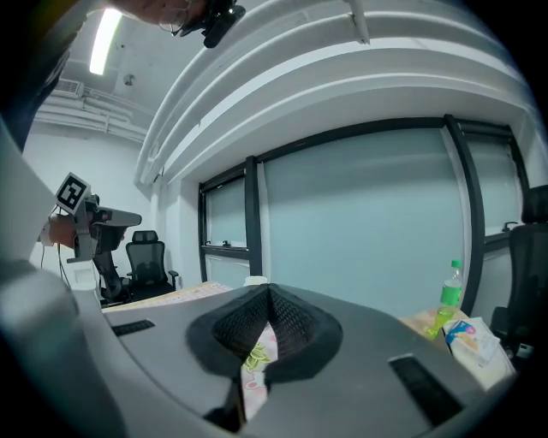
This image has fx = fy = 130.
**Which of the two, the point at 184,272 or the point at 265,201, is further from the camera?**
the point at 184,272

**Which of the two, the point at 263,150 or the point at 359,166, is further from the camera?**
the point at 263,150

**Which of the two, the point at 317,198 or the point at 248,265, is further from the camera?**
the point at 248,265

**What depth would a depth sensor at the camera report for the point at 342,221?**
~79.1 cm

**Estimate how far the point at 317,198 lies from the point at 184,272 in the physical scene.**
~165.7 cm

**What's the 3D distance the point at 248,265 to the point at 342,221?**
~87.6 cm

